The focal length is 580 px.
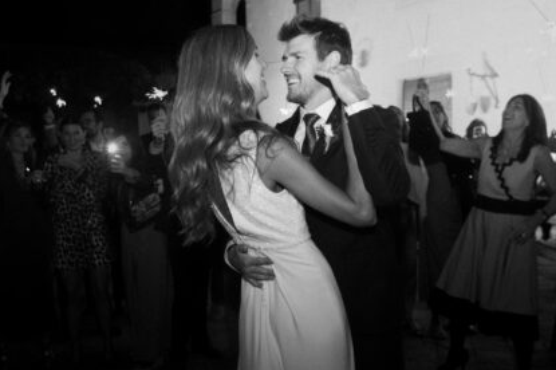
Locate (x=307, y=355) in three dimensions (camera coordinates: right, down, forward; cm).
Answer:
(11, 61, 205)

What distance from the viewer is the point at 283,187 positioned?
212cm

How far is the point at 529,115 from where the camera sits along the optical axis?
4.10m

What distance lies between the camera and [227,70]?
215cm

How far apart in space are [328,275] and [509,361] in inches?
137

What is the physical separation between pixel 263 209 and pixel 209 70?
0.55 metres

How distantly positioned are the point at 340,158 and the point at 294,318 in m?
0.75

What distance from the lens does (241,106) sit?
2162 millimetres

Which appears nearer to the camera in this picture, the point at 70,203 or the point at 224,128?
the point at 224,128

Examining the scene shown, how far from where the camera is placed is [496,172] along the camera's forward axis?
13.8 ft

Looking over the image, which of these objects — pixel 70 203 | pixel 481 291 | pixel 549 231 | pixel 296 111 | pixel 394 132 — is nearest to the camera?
pixel 394 132

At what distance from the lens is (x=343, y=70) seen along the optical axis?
2.35 meters

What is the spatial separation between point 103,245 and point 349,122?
327 centimetres

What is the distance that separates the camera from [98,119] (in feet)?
18.4

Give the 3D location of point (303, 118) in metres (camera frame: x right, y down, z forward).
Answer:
(0.12, -0.32, 2.82)

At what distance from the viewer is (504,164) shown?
13.7ft

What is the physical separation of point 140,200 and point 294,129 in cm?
180

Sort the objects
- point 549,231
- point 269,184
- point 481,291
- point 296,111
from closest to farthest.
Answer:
point 269,184
point 296,111
point 481,291
point 549,231

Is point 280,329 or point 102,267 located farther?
point 102,267

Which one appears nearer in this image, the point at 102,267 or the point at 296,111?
the point at 296,111

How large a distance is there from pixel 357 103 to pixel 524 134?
2306mm

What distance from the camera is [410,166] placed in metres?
6.17

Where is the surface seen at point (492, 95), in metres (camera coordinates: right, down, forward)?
(3.76, -1.55, 10.37)
